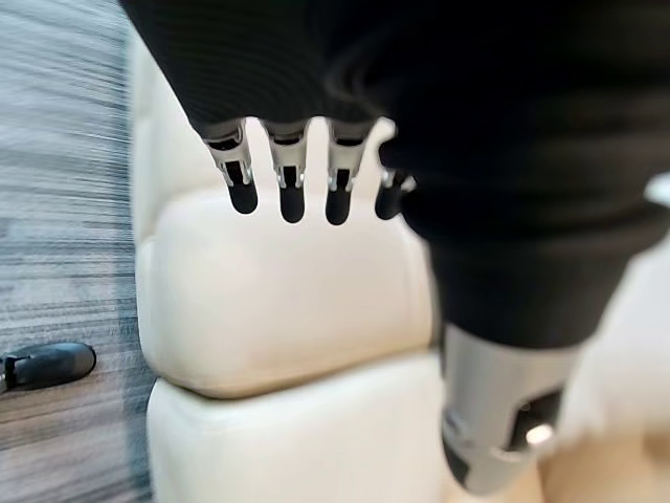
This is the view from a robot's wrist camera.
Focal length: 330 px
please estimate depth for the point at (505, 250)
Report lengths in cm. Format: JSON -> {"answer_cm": 5.0}
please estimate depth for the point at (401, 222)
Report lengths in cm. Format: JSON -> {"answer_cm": 47.9}
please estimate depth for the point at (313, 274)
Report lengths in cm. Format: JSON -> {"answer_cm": 37.7}
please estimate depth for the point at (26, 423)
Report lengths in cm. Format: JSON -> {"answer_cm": 48.5}
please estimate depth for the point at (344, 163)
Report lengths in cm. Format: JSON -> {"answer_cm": 13.7}
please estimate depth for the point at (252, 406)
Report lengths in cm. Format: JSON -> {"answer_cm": 33.7}
